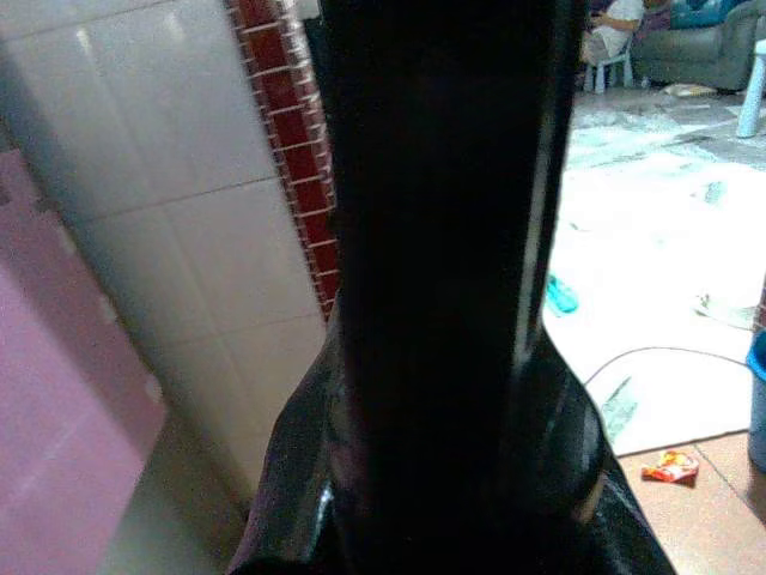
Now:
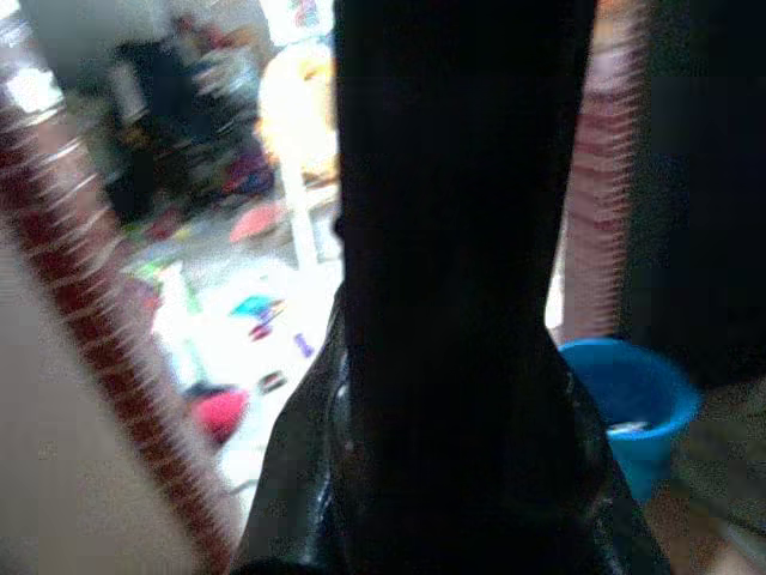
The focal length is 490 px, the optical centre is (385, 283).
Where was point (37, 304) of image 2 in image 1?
[288, 231]
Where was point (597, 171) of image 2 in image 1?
out of view
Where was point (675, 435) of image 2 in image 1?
out of view
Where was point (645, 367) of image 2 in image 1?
out of view
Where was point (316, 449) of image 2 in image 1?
on the gripper
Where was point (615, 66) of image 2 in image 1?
out of view
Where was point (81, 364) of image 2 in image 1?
[314, 290]
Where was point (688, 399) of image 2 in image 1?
out of view
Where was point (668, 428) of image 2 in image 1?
out of view
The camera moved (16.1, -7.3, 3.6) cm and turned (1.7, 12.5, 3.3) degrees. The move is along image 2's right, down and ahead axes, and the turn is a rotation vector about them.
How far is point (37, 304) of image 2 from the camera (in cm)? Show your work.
Same point in image 1: (288, 231)
Lens distortion: small
With the camera's turn undone = (288, 231) rotated by (-1.7, -12.5, -3.3) degrees = (168, 252)
Disparity in x = 168 - 37 = 131 px
Pixels from centre = 168 - 385 = -217 px
Depth = (focal length · move right - pixels from centre · move ahead) / disparity = (490 · 16.1 - (-217) · 3.6) / 131 = (7889 - (-781.2)) / 131 = 8670.2 / 131 = 66.2 cm
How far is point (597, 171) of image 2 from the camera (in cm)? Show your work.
Same point in image 1: out of view, so can't triangulate
Estimated depth ≈ 92.1 cm
